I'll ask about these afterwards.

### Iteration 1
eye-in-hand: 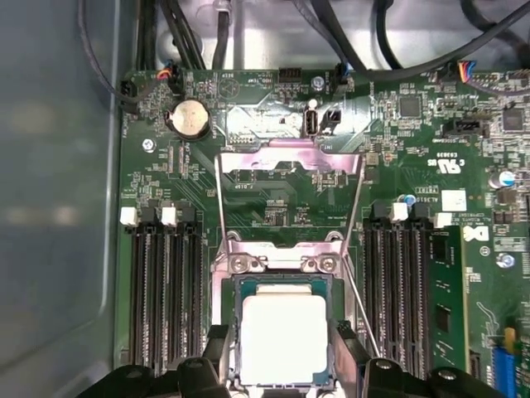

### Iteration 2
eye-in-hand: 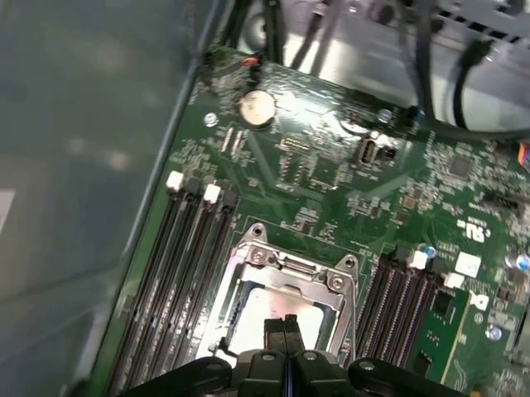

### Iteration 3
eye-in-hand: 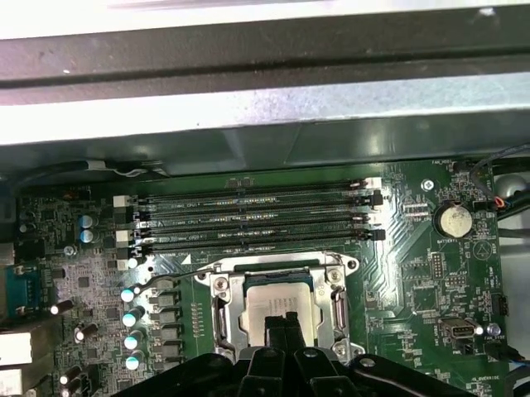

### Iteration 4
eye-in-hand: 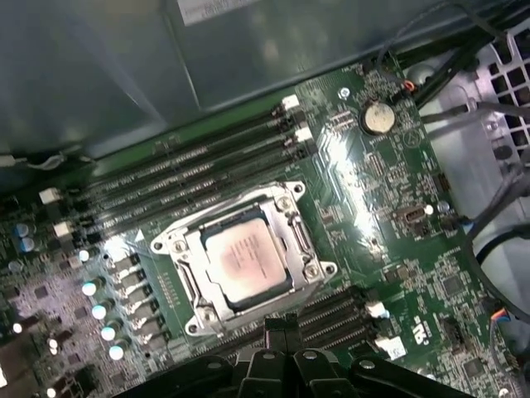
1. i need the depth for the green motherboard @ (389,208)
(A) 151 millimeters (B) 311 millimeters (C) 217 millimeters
C
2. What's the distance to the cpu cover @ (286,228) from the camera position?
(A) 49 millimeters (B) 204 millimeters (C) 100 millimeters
B
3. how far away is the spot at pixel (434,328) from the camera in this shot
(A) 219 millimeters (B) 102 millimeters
A
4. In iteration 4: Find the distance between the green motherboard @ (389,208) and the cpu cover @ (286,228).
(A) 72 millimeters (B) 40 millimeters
A
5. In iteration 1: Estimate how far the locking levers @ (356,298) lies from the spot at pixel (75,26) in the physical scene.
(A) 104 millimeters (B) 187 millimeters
B
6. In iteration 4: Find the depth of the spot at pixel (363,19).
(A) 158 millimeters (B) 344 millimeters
A
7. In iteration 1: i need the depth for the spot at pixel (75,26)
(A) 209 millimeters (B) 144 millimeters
B
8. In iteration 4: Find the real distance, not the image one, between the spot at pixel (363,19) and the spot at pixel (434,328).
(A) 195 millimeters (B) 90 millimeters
A
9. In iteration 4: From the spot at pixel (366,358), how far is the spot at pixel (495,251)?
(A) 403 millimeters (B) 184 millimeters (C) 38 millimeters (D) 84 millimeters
B
